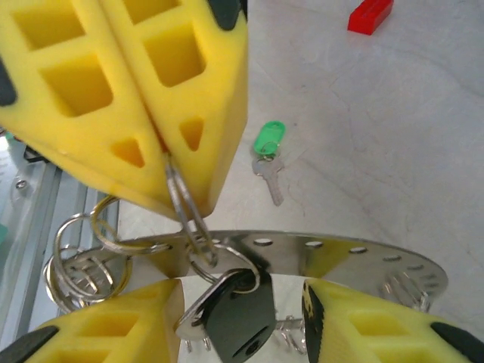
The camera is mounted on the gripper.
Query: Determine whether the green-headed key seen at [268, 147] is wider than 4 centimetres.
Result: nope
